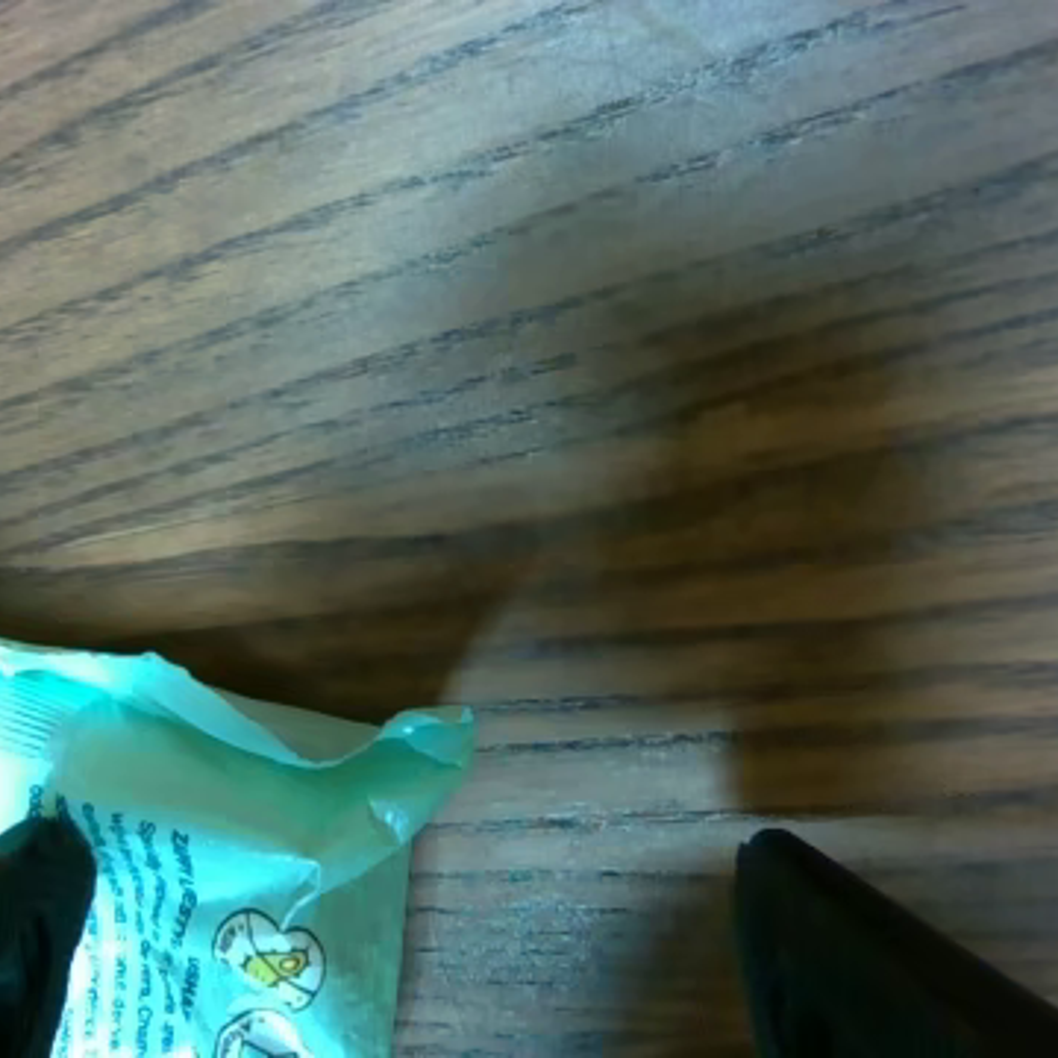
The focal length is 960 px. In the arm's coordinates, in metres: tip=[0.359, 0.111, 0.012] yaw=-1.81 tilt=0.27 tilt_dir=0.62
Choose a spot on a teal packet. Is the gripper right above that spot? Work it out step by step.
Teal packet: pixel (248, 806)
Going straight down, the gripper lands at: (403, 875)
Gap right in the image ≈ -0.014 m
Gap up in the image ≈ 0.008 m
Image right, in the arm's axes = (cos(yaw), sin(yaw)) = (cos(-1.81), sin(-1.81)) = (-0.237, -0.972)
Image up, in the arm's axes = (-sin(yaw), cos(yaw)) = (0.972, -0.237)
Move = gap right * image right + gap up * image up = -0.014 * (-0.237, -0.972) + 0.008 * (0.972, -0.237) = (0.011, 0.012) m
New position = tip + move = (0.359, 0.111) + (0.011, 0.012) = (0.370, 0.123) m
Distance to move = sqrt(0.011^2 + 0.012^2) = 0.016 m
Lined up (within 0.02 m)? 0.016 < 0.02, so yes
